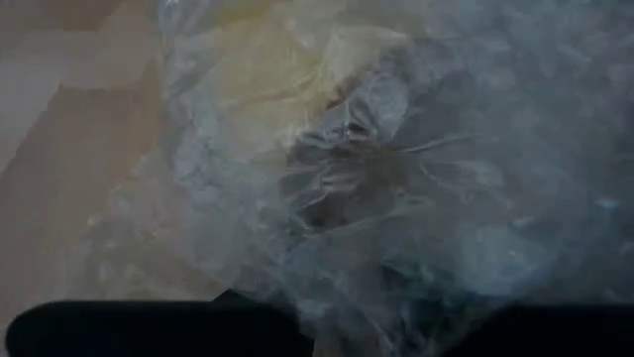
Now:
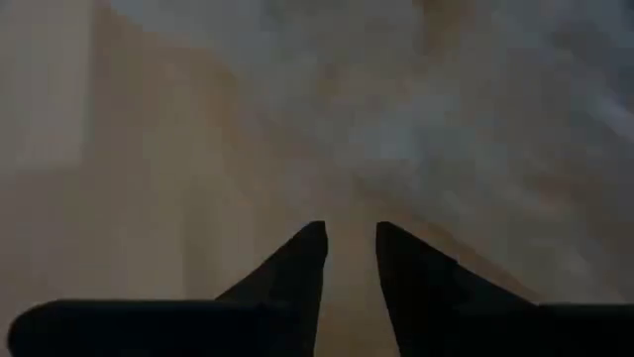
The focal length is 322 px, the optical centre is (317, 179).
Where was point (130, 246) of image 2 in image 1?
out of view
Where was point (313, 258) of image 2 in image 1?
on the gripper
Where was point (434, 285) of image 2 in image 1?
on the gripper
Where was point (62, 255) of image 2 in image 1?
out of view
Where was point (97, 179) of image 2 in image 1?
out of view
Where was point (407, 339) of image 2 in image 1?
on the gripper
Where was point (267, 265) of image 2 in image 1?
on the gripper
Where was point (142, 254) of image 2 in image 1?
out of view
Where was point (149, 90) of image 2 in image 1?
[46, 216]
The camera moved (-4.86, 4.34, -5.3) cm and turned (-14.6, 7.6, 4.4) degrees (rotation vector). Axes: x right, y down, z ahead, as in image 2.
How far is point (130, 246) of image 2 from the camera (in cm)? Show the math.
Same point in image 1: out of view, so can't triangulate
Depth by eye ≈ 14.7 cm
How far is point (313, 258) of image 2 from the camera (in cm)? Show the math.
Same point in image 1: it moves with the camera, so can't triangulate
Depth by eye ≈ 7.8 cm
